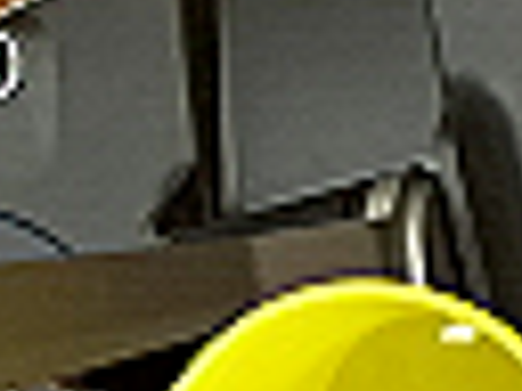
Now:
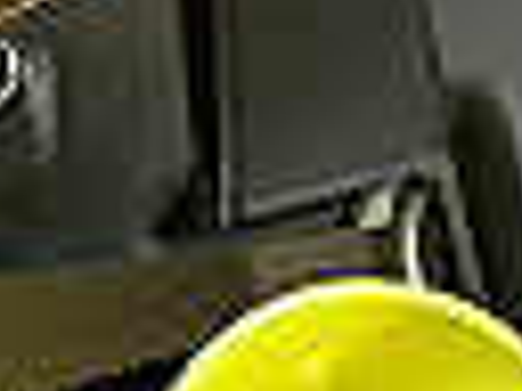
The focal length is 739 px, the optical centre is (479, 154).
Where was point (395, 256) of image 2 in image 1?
[393, 250]
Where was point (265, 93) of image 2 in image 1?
[265, 87]
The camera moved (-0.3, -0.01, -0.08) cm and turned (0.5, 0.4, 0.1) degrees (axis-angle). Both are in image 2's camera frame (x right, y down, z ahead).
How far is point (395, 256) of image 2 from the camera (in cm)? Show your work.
In image 1: (393, 250)
Lens distortion: small
Corrected for the turn = (393, 250) rotated by (-0.5, -0.4, -0.1) degrees = (388, 257)
Disparity in x = 388 - 395 = -7 px, too small to triangulate
Depth by eye: about 35.3 cm
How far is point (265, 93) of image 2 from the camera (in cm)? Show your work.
In image 1: (265, 87)
Lens distortion: small
Corrected for the turn = (265, 87) rotated by (-0.5, -0.4, -0.1) degrees = (259, 94)
Disparity in x = 259 - 265 = -6 px, too small to triangulate
Depth by eye: about 54.9 cm
